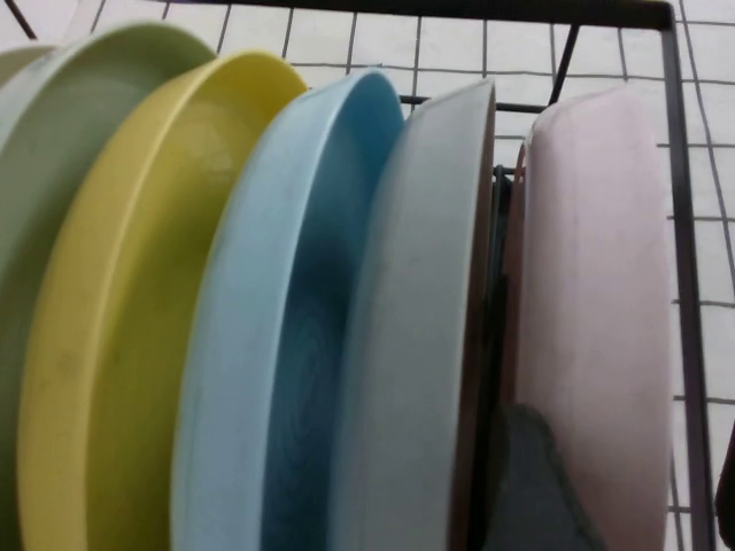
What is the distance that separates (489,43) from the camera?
0.45 metres

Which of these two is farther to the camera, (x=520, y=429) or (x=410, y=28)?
(x=410, y=28)

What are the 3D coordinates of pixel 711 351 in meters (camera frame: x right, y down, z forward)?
(0.160, 0.033, 0.331)

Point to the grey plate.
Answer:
(412, 344)

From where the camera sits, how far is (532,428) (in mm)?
103

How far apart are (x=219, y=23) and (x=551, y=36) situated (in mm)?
221

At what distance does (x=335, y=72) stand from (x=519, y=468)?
0.40 metres

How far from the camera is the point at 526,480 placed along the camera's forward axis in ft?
0.29

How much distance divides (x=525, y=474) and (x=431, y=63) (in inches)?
15.56

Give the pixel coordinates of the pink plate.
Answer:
(597, 287)

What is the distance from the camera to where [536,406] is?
11.4cm

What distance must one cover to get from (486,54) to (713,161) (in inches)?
5.94

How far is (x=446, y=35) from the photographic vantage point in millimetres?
461

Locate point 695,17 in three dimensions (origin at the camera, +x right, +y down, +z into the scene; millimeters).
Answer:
(210, -171, 455)

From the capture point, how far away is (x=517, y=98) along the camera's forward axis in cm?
42.4

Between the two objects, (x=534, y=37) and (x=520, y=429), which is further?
(x=534, y=37)

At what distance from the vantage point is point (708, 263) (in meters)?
0.35

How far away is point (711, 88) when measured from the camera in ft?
1.39
